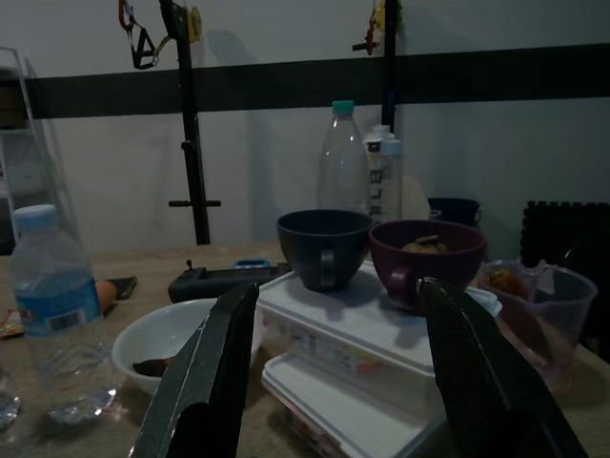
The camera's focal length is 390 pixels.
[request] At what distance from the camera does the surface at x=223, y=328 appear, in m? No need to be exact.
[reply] 0.08
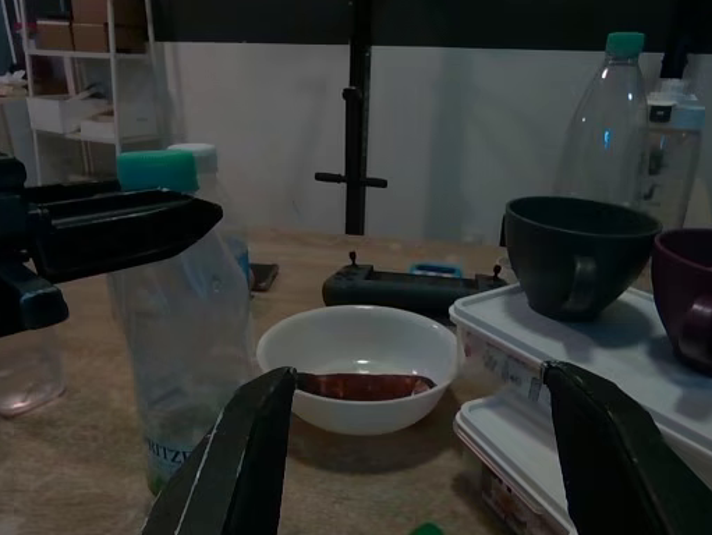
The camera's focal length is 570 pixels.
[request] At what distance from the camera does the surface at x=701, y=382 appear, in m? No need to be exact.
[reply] 0.30
